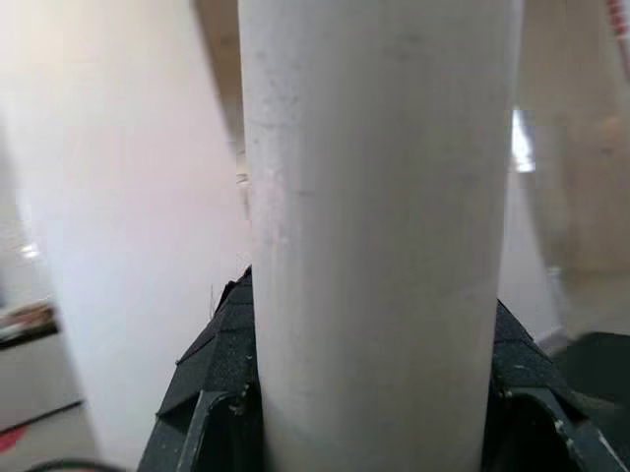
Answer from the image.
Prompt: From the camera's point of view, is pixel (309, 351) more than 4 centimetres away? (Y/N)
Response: Y

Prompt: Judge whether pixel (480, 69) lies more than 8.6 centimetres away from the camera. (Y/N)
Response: N

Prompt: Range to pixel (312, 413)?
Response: 5.5 centimetres

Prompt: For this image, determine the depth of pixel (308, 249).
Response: 5.4 centimetres

